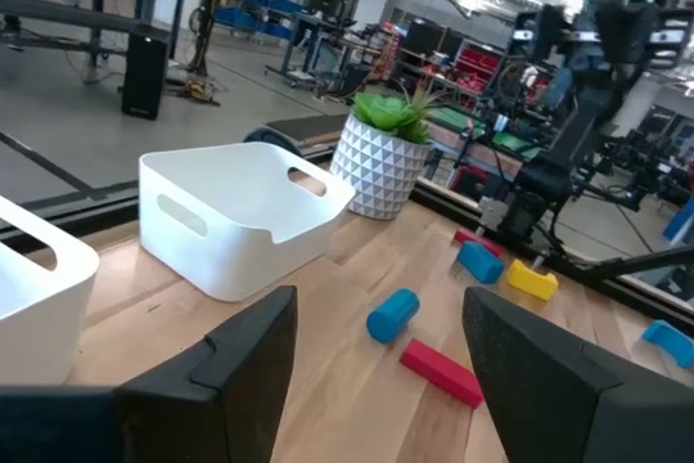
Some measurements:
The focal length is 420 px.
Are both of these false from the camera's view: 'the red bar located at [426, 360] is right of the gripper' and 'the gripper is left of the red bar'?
no
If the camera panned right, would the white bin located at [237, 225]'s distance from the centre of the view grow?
yes
